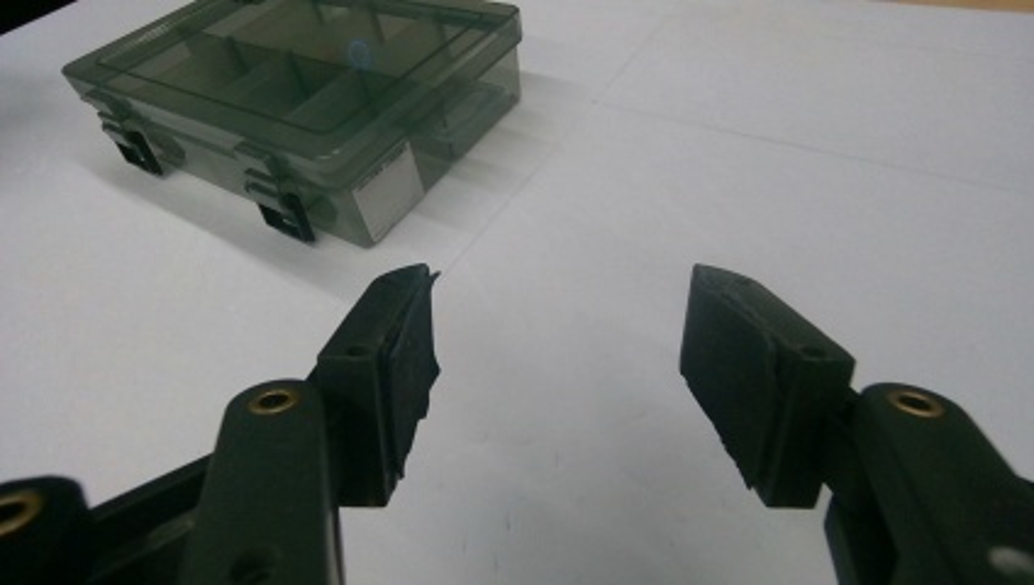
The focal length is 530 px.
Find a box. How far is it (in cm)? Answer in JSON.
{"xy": [318, 103], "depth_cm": 22.6}
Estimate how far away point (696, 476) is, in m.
0.150
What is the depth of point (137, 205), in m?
0.263
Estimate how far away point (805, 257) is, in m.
0.196
